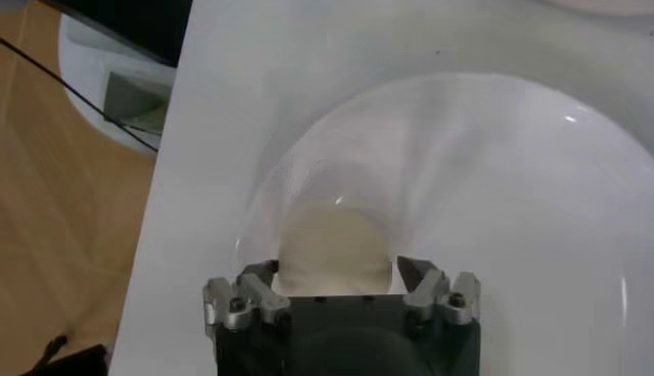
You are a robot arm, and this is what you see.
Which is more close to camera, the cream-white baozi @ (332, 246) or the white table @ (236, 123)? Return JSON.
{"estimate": "cream-white baozi"}
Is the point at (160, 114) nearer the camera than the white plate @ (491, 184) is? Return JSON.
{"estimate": false}
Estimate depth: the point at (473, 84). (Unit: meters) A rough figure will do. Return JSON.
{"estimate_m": 0.23}
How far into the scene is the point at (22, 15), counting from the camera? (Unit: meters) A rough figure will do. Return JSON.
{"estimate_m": 1.16}
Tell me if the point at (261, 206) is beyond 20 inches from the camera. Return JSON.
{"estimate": false}
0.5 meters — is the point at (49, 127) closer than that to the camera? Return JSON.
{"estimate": false}
